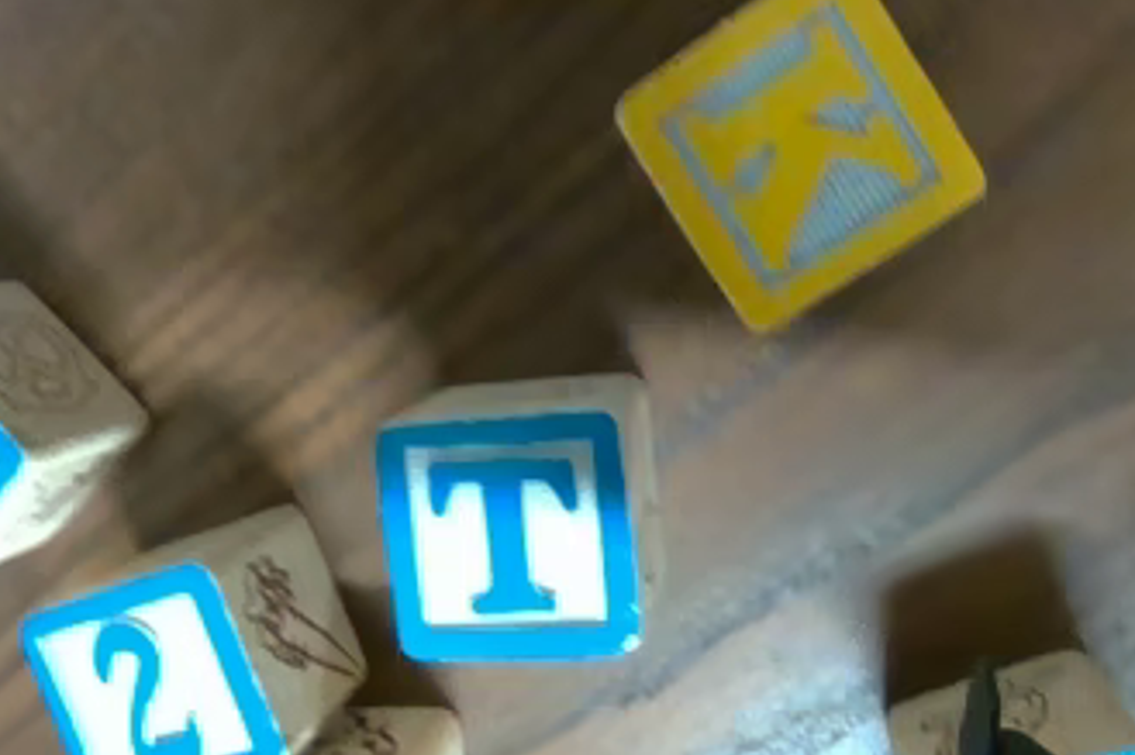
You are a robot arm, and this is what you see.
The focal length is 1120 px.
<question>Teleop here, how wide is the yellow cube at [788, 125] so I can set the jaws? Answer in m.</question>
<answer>About 0.030 m.</answer>
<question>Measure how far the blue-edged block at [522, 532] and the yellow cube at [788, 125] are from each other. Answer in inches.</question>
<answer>Close to 2.2 in.</answer>
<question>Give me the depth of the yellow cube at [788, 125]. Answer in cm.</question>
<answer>Depth: 12.1 cm.</answer>
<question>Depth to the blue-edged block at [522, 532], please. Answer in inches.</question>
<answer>Its depth is about 5.3 in.</answer>
